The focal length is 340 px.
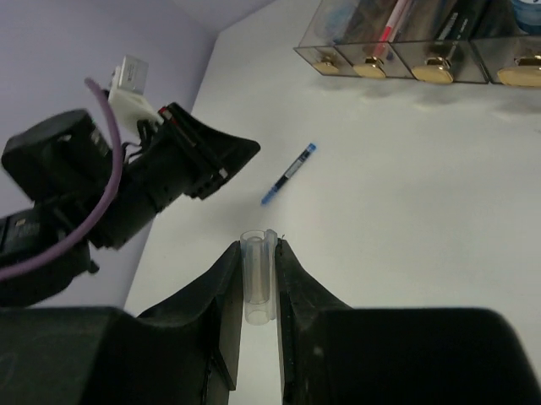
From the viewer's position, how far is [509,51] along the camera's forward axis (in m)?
0.26

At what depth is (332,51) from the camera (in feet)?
1.33

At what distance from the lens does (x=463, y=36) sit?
32.2cm

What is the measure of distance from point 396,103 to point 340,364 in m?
0.40

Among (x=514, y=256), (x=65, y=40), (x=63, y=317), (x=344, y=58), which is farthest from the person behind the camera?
(x=65, y=40)

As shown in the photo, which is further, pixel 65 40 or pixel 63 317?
pixel 65 40

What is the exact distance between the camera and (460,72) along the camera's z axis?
0.32 metres

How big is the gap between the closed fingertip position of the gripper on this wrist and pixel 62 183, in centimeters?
18.8

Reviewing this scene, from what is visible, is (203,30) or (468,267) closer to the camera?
(468,267)

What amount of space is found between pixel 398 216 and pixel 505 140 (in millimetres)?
112

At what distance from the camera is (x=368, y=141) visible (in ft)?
1.28

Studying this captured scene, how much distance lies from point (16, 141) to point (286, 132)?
13.51 inches

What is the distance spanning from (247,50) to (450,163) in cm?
52.0

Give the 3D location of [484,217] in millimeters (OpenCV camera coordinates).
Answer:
(180, 10, 279)

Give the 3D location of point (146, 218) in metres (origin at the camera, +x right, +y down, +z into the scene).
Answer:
(-0.117, 0.013, 0.311)

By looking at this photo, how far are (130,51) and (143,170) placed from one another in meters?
0.54

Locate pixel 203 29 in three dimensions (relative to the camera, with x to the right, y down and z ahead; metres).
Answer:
(-0.171, -0.438, 0.828)

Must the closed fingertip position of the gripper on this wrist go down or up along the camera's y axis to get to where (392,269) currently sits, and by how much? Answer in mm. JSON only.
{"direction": "down", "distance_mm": 43}

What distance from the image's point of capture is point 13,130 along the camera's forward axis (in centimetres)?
58.6

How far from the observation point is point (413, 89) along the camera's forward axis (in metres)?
0.37

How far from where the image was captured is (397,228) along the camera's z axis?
33.1 cm

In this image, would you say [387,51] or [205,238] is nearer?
[387,51]

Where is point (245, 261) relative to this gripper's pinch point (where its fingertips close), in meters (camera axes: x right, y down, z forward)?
(-0.005, 0.004, -0.016)

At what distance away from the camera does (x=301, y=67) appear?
0.54 metres

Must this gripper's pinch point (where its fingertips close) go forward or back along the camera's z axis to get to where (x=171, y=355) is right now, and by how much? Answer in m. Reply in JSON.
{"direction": "back", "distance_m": 0.100}

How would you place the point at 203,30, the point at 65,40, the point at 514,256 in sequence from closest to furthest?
the point at 514,256
the point at 65,40
the point at 203,30

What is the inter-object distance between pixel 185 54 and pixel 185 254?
1.635ft
